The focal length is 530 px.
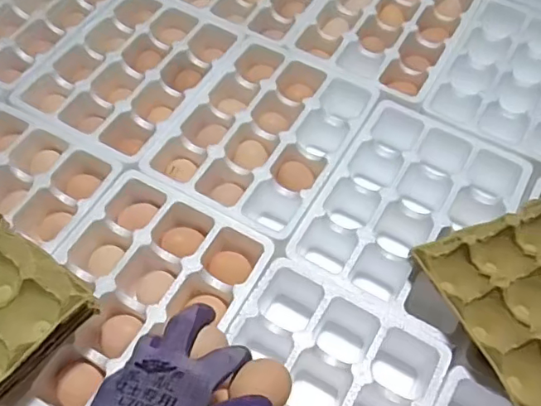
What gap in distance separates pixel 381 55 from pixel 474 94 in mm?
122

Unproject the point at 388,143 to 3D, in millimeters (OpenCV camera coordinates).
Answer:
(136, -68, 617)

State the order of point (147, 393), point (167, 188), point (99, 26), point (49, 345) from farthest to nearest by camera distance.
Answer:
point (99, 26) → point (167, 188) → point (49, 345) → point (147, 393)

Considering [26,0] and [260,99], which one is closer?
[260,99]

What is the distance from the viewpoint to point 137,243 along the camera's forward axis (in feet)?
1.703

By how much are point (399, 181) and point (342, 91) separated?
0.134m

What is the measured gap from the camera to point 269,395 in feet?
1.213

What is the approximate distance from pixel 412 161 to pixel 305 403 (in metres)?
0.282

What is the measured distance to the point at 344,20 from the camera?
73.8cm

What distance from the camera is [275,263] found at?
1.688 feet

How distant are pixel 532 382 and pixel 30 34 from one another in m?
0.687

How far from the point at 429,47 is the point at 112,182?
0.434 meters

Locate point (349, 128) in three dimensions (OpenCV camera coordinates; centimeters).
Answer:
(9.1, -8.6, 62.1)

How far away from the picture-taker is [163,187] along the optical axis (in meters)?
0.555

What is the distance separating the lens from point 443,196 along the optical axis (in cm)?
57.3

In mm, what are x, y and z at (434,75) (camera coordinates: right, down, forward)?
(202, -156, 665)

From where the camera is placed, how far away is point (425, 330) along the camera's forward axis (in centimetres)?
48.5

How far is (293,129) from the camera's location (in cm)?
60.6

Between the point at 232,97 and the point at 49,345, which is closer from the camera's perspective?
the point at 49,345

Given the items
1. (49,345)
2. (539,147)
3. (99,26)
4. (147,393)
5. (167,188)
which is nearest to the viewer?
(147,393)

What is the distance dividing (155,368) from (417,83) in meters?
0.492

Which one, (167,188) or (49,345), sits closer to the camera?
(49,345)

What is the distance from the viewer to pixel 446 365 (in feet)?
1.540
